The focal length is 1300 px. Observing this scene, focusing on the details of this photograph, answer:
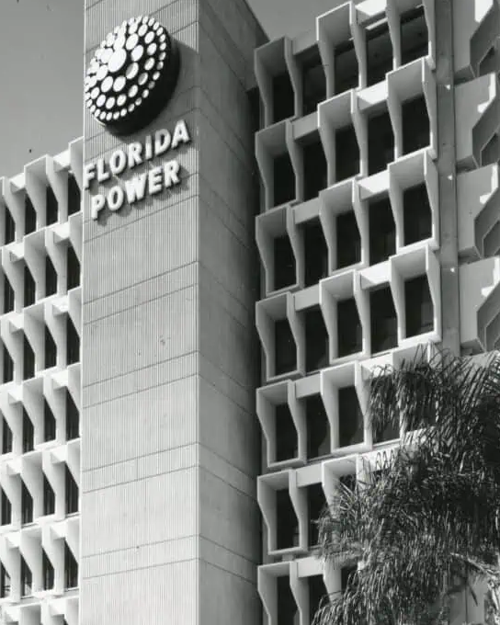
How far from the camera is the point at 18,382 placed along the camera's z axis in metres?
54.3

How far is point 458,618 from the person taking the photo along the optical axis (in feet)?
132

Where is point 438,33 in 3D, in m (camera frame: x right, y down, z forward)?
(6.64, -9.82, 45.95)

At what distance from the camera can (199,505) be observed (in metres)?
42.3

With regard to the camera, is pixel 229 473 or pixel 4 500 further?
pixel 4 500

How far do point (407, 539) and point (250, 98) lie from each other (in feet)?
104

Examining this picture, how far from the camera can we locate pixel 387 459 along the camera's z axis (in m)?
26.3

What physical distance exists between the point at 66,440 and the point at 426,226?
17234 mm

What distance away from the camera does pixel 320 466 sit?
44.3 meters

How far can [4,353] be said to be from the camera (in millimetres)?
56657

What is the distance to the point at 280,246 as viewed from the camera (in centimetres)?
4865

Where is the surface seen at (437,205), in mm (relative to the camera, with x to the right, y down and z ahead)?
(6281, -3581, 43657)

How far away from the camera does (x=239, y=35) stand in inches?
2012

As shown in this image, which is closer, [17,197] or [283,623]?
[283,623]

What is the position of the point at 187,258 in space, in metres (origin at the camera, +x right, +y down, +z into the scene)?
(-2.18, -1.86, 44.98)

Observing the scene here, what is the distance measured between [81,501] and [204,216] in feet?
35.8

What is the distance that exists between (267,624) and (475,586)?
27.7 feet

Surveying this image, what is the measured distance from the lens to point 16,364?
54995 millimetres

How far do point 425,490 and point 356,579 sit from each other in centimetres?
394

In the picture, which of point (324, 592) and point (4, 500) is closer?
point (324, 592)

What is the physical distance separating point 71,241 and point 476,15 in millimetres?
18695
